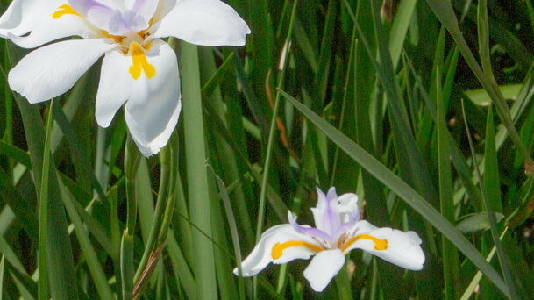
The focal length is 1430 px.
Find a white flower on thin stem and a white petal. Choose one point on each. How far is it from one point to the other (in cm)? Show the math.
White flower on thin stem: pixel (124, 21), depth ≈ 42.5 cm
White petal: pixel (153, 98), depth ≈ 39.8 cm
Difference in the image plane ≈ 2.3 cm
Depth difference = 42.5 - 39.8 = 2.7 cm
Total distance = sqrt(difference in the image plane^2 + depth difference^2) = sqrt(2.3^2 + 2.7^2) = 3.5 cm
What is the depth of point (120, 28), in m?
0.425
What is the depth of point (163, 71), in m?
0.399
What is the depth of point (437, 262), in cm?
51.4
